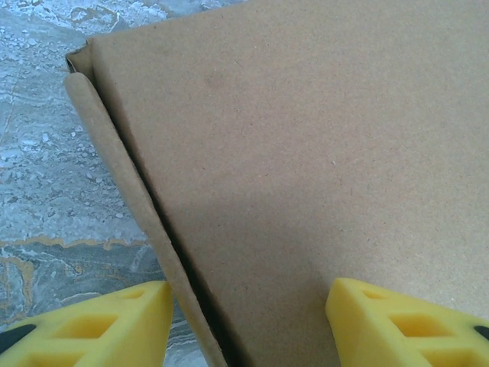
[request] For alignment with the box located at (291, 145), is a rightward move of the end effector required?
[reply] yes
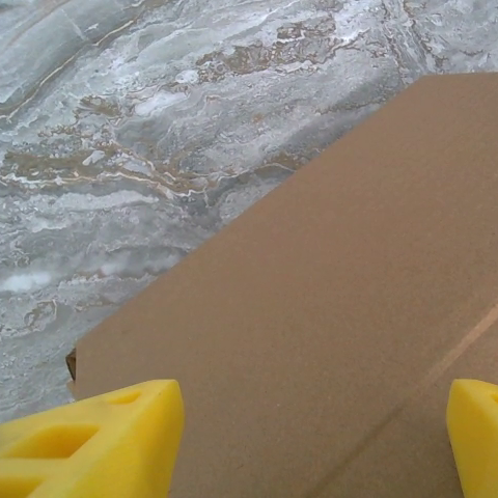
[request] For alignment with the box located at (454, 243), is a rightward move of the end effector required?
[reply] yes
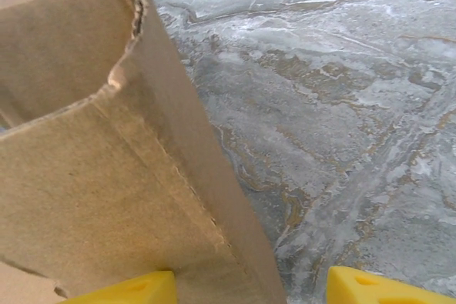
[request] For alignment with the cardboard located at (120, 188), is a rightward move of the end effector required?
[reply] no
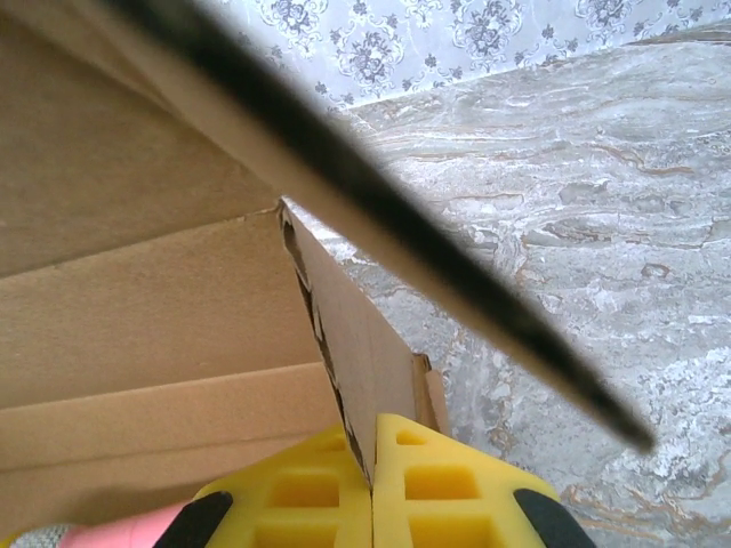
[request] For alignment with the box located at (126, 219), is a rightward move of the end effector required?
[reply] no
